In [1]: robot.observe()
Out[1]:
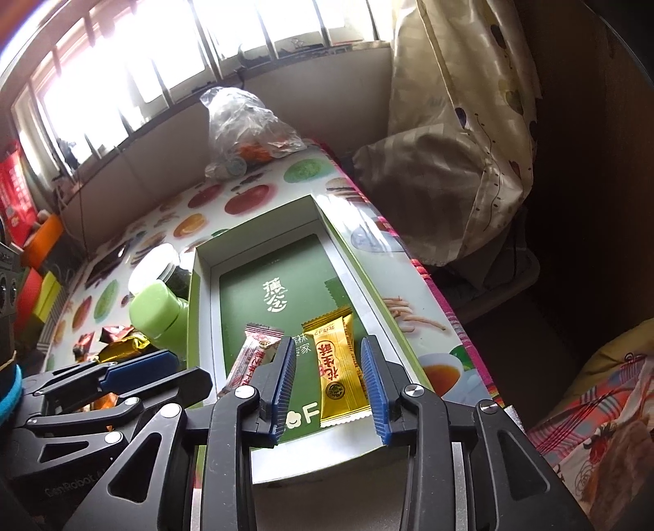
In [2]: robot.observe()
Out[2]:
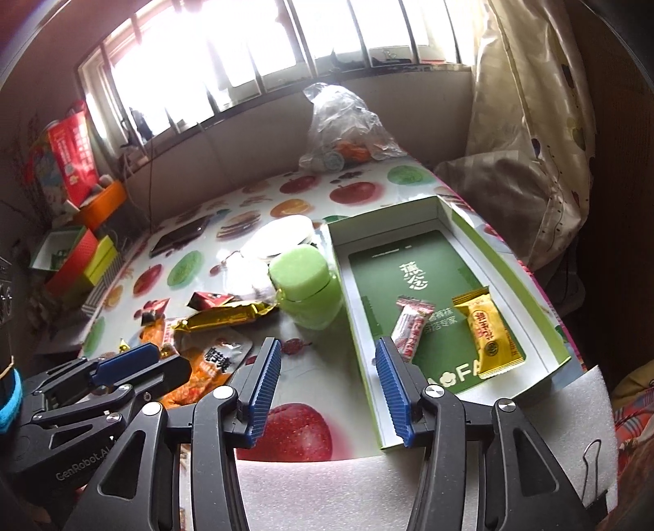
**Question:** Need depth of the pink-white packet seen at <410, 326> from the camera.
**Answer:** About 0.188 metres.

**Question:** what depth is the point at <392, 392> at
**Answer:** About 0.086 metres.

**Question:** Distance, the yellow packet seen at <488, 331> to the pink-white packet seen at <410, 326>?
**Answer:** About 0.064 metres.

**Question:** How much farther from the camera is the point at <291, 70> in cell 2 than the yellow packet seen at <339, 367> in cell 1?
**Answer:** 0.345 metres.

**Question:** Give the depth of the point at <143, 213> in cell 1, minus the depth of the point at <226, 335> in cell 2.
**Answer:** 0.306 metres.

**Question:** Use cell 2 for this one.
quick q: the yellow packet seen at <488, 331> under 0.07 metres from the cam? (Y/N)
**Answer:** N.

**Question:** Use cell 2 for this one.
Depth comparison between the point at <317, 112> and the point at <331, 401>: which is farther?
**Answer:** The point at <317, 112>.

